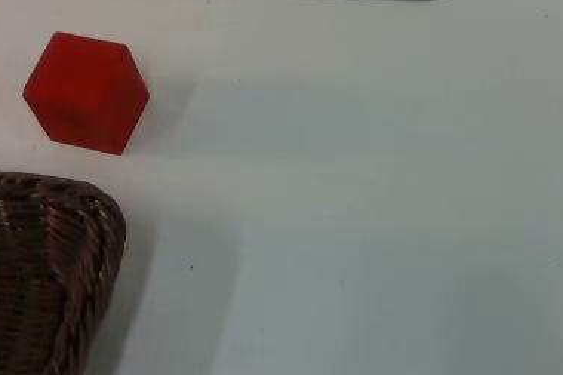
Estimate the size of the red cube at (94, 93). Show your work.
True size ≈ 7.1 cm
Opposite edges: (29, 80), (146, 105)
Apparent size = √((146 - 29)² + (105 - 80)²) = 120 px
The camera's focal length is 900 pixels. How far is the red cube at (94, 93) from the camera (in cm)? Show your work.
Depth = focal length · true size / apparent size = 900 · 7.1 / 120 = 53.2 cm
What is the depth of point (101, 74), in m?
0.535
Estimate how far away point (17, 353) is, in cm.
49.1
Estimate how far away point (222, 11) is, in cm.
62.0
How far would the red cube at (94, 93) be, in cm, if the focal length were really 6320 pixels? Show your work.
Depth = focal length · true size / apparent size = 6320 · 7.1 / 120 = 373.9 cm
